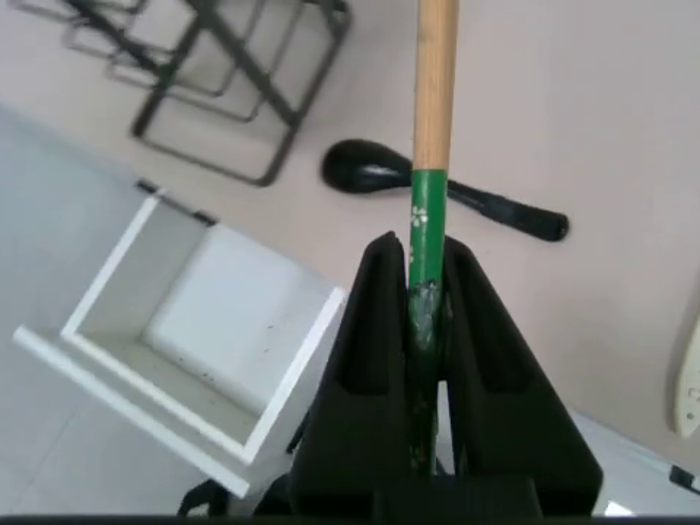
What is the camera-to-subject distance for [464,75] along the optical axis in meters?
0.334

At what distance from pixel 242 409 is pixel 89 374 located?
0.215 metres

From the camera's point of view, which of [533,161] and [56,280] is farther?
[56,280]

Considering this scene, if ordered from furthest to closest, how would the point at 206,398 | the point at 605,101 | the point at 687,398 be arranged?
the point at 206,398
the point at 605,101
the point at 687,398

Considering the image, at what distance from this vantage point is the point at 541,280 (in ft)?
0.958

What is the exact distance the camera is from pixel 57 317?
50.11 inches

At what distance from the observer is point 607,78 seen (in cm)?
31.4

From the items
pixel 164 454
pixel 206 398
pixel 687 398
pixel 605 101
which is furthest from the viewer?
pixel 164 454

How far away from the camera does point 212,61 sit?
1.226 ft

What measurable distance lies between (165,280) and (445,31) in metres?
0.763

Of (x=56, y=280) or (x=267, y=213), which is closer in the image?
(x=267, y=213)

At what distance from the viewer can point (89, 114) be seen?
15.31 inches

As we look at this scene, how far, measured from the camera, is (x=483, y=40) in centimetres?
33.8

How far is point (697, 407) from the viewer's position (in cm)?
25.2

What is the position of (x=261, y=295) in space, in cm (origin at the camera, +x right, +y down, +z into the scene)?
(-14.2, 5.3, 76.9)

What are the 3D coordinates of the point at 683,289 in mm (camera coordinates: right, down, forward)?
(202, 16, 274)

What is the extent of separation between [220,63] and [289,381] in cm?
37.7

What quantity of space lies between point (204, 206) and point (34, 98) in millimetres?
187

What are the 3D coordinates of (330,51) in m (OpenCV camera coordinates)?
(-0.015, -0.156, 0.353)

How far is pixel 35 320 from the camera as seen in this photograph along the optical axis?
1.294 meters

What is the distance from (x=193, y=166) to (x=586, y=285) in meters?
0.286

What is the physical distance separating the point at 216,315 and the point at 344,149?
535 mm

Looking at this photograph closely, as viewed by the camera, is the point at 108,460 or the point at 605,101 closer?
the point at 605,101
